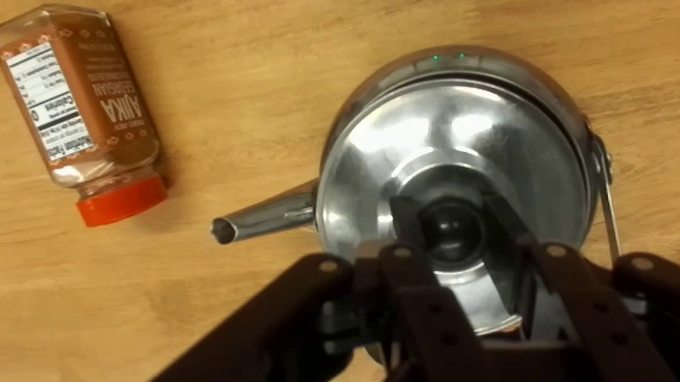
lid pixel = (540, 167)
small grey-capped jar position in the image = no small grey-capped jar in view
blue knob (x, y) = blue knob not visible
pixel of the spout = (266, 213)
